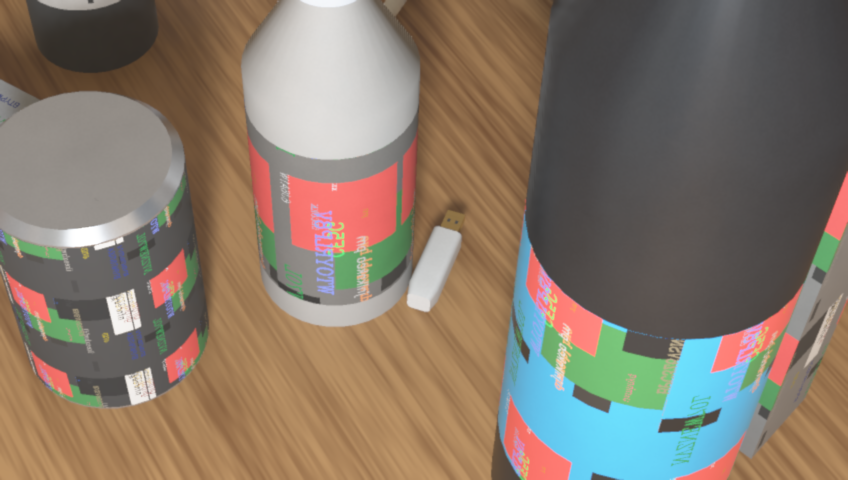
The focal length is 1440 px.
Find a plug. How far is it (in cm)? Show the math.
Pixel: (436, 262)
Opposite edges: (422, 254), (451, 266)
Apparent span = √((451 − 422)² + (266 − 254)²) = 31 px
Actual span ≈ 1.4 cm
Depth = focal length × actual span ÷ apparent span = 1440 × 1.4 ÷ 31 = 65.0 cm
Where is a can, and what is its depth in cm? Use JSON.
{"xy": [101, 248], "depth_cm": 49.0}
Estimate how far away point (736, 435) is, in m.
0.474
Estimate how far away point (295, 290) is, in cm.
58.5
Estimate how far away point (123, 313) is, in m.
0.521
